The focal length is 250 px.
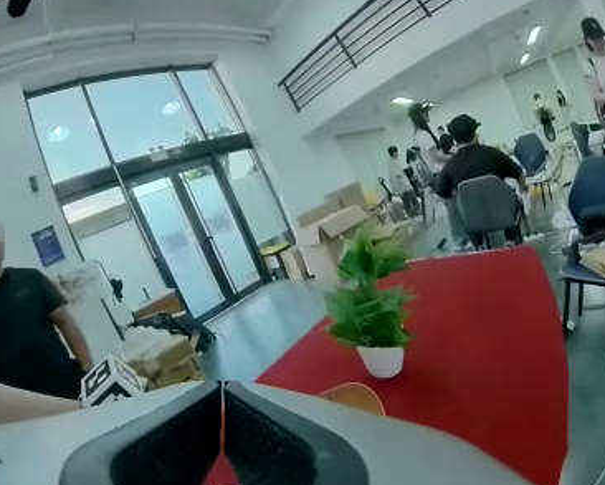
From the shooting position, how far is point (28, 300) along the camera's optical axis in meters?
0.601

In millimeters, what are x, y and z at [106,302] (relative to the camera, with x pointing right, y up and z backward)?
(-2308, -717, -2331)

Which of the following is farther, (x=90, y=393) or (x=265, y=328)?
(x=265, y=328)

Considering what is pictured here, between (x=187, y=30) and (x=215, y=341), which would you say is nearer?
(x=215, y=341)

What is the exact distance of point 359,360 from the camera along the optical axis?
0.615m

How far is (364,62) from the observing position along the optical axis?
3.897m

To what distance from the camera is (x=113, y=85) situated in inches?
115.12

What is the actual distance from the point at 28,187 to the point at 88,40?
241.1 cm

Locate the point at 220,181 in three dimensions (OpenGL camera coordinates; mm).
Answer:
(-1327, 1047, -3980)

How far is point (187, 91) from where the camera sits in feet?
12.698

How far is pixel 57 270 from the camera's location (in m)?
1.944

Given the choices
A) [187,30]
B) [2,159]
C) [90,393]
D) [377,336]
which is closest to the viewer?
[90,393]

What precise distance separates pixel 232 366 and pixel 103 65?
465.1 cm

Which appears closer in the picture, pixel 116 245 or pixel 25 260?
pixel 25 260

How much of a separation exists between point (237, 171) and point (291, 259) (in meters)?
1.845

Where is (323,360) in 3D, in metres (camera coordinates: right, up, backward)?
(0.068, -0.319, -0.662)

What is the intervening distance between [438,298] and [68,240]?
3400 millimetres

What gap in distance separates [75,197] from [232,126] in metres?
3.048

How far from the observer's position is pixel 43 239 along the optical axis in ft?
6.188

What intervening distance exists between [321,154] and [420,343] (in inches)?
207.46

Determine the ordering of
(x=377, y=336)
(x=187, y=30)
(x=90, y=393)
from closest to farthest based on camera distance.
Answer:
1. (x=90, y=393)
2. (x=377, y=336)
3. (x=187, y=30)

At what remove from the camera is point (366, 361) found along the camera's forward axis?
529 mm

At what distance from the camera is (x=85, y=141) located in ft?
8.316
